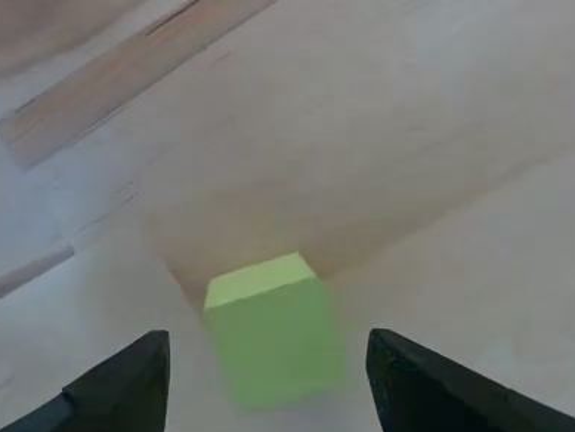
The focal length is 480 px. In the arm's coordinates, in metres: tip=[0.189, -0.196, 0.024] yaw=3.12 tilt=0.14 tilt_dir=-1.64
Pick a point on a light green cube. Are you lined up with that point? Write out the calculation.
Light green cube: pixel (271, 329)
Where the gripper would land: (271, 340)
Error right in the picture ≈ 0.000 m
Error up in the picture ≈ 0.003 m
Picture right, in the arm's axes = (cos(yaw), sin(yaw)) = (cos(3.12), sin(3.12)) = (-1.000, 0.022)
Picture up, in the arm's axes = (-sin(yaw), cos(yaw)) = (-0.022, -1.000)
Move = error right × picture right + error up × picture up = 0.000 × (-1.000, 0.022) + 0.003 × (-0.022, -1.000) = (0.000, -0.003) m
New position = tip + move = (0.189, -0.196) + (0.000, -0.003) = (0.189, -0.199) m
Length of the move = √(0.000² + (-0.003)²) = 0.003 m
Lined up (within 0.02 m)? 0.003 < 0.02, so yes
